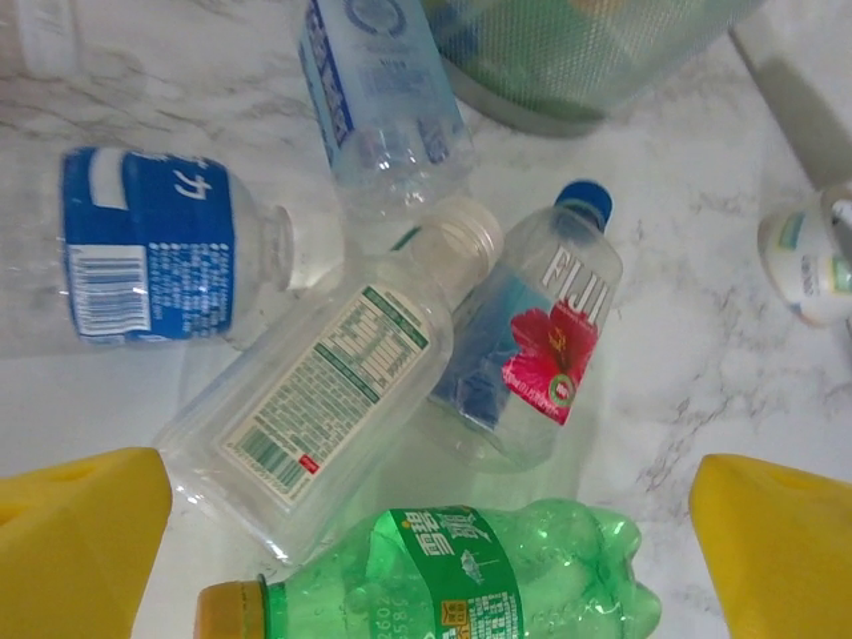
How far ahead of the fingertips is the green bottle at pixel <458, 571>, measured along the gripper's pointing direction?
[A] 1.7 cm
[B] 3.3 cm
B
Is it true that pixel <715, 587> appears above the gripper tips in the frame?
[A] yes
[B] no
B
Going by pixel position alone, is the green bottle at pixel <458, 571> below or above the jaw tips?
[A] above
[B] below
B
